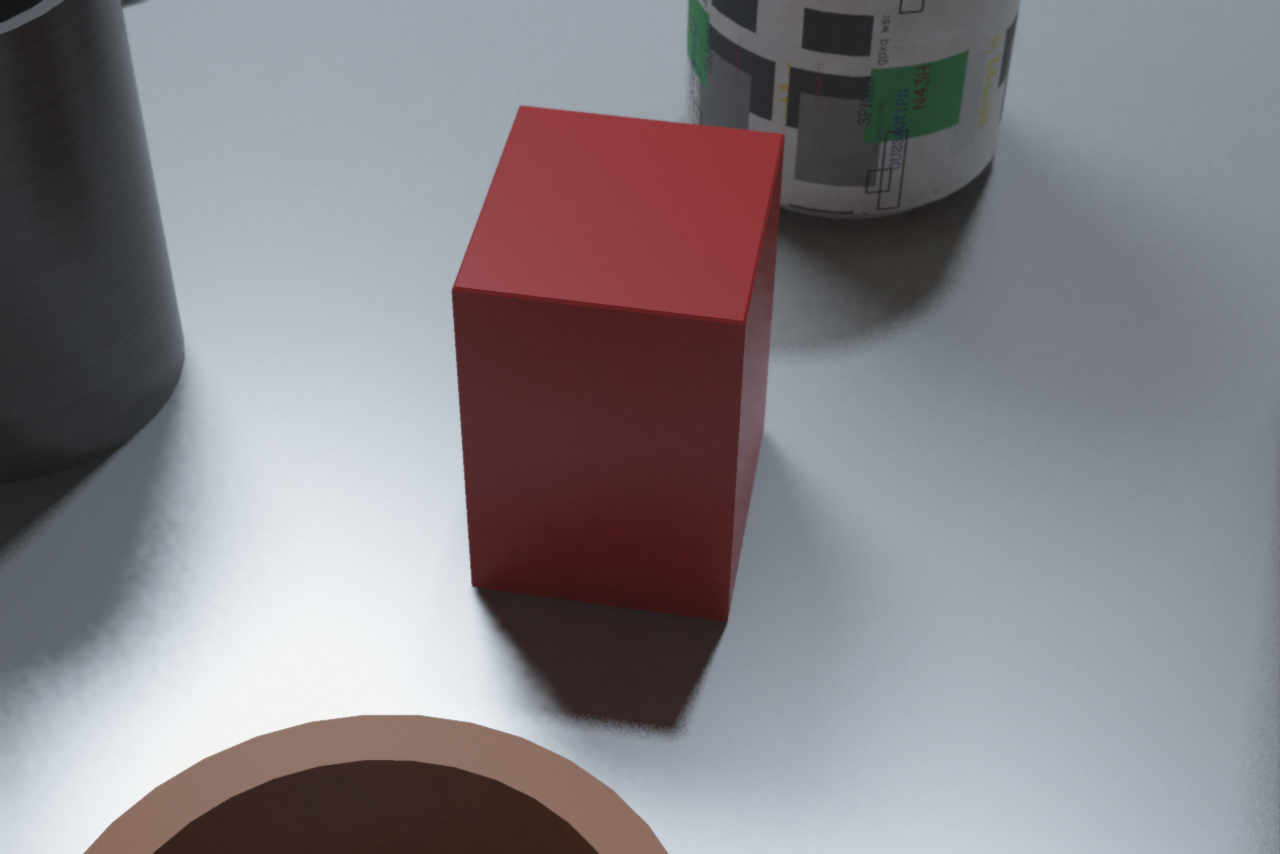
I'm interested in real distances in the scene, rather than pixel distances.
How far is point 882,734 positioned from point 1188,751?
54 millimetres

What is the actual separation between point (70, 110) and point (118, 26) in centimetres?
2.1

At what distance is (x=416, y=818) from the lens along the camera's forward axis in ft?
1.029

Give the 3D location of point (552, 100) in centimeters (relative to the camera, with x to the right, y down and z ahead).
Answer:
(-2.1, -7.9, 50.7)

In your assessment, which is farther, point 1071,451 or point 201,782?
point 1071,451

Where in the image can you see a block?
[617,358]

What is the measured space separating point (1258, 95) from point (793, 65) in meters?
0.138

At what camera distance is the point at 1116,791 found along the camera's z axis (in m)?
0.360

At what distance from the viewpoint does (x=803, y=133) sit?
0.454 meters

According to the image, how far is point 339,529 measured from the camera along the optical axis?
403 mm

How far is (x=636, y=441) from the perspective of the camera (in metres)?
0.358

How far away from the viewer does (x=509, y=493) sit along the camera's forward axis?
373 millimetres

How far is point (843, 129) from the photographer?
0.451 metres

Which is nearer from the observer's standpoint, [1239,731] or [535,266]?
[535,266]

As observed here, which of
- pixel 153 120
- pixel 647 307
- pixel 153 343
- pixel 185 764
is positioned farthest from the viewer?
pixel 153 120

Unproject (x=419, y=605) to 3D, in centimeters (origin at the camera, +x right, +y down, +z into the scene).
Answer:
(-4.1, 3.3, 38.9)

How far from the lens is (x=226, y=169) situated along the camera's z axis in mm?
486

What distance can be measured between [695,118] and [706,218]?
0.421 feet
